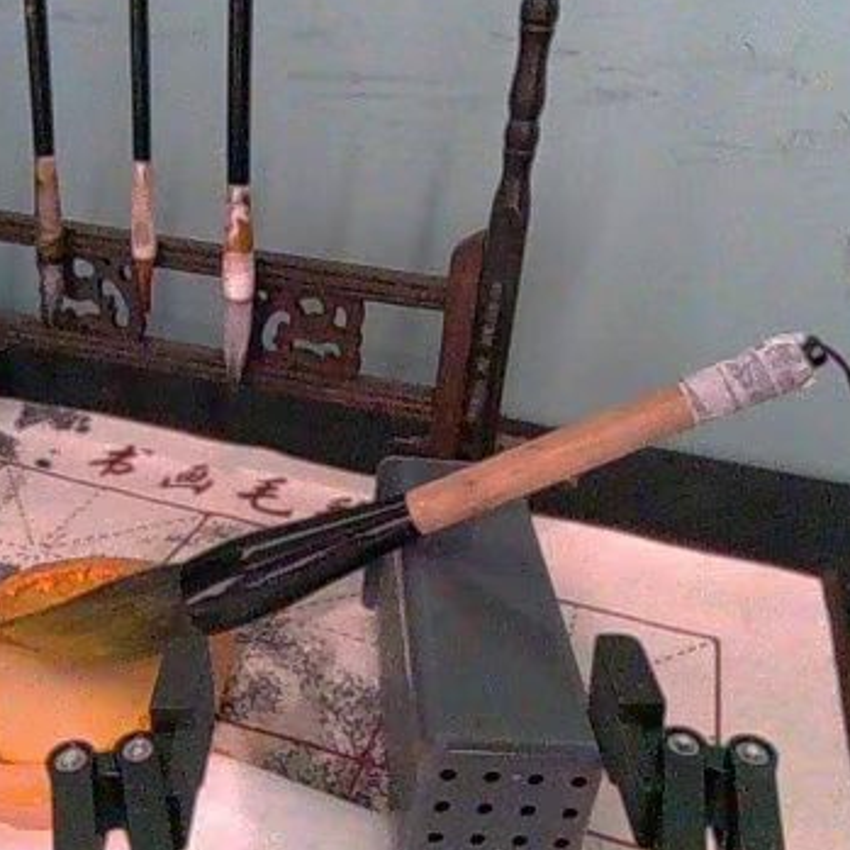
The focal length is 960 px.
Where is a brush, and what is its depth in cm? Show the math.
Position in the image: (244, 580)
Edge pixels: (44, 652), (816, 367)
Size in pixels = √((816 - 44)² + (652 - 367)²) = 823 px
Physical size ≈ 23.0 cm
Depth = focal length × physical size / size in pixels = 960 × 23.0 / 823 = 26.8 cm
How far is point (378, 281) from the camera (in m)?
0.365
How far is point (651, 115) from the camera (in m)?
0.424
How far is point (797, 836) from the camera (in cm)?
26.8
